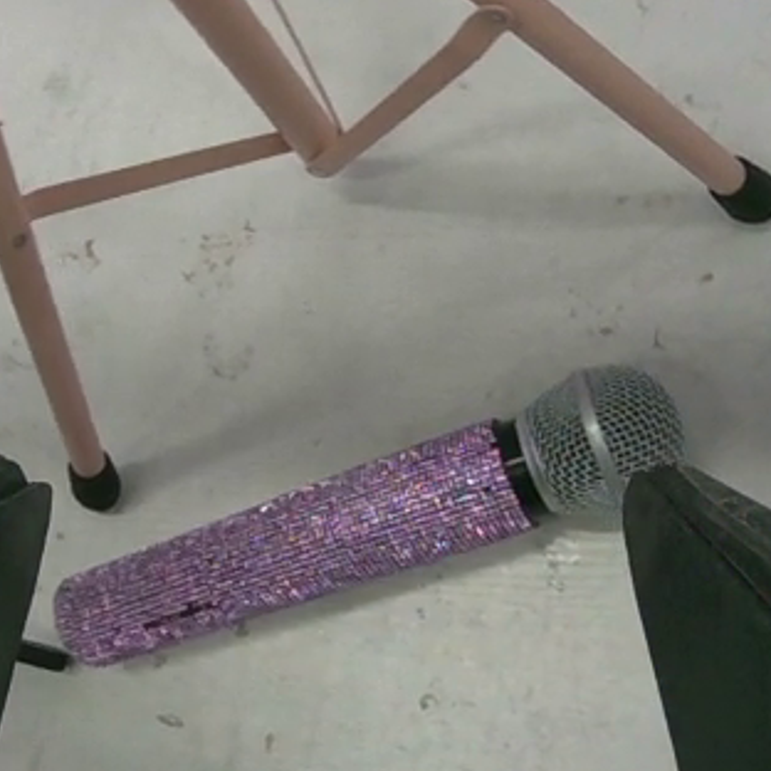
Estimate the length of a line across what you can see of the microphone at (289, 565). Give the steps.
Physical size ≈ 23.7 cm
Edges: (73, 653), (676, 410)
Size in pixels = √((676 − 73)² + (653 − 410)²) = 650 px
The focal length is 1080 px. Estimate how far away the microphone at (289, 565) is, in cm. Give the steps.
Distance from the camera = focal length × physical size / size in pixels = 1080 × 23.7 / 650 = 39.4 cm
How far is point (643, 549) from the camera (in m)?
0.144
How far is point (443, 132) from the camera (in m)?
0.451
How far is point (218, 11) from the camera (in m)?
0.335
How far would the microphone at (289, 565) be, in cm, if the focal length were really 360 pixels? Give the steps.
Distance from the camera = focal length × physical size / size in pixels = 360 × 23.7 / 650 = 13.1 cm
